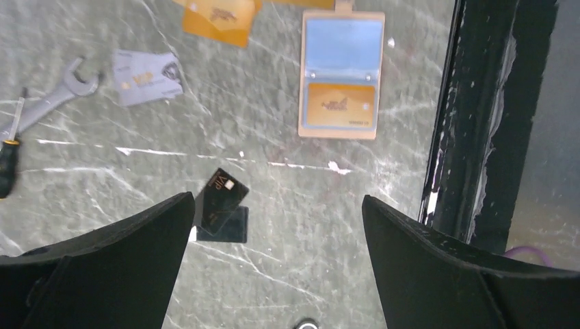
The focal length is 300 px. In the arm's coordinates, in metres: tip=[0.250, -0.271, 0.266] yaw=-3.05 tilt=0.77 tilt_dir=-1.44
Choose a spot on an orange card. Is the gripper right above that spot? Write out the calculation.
Orange card: at (341, 103)
Spot straight below the gripper: (291, 157)
Error right in the picture ≈ 0.065 m
Error up in the picture ≈ 0.072 m
Picture right, in the arm's axes = (cos(yaw), sin(yaw)) = (cos(-3.05), sin(-3.05)) = (-0.996, -0.091)
Picture up, in the arm's axes = (-sin(yaw), cos(yaw)) = (0.091, -0.996)
Move = error right * picture right + error up * picture up = 0.065 * (-0.996, -0.091) + 0.072 * (0.091, -0.996) = (-0.058, -0.078) m
Target = tip + move = (0.250, -0.271) + (-0.058, -0.078) = (0.192, -0.349) m
Distance to move = sqrt((-0.058)^2 + (-0.078)^2) = 0.097 m
Lined up (within 0.02 m)? 0.097 >= 0.02, so no
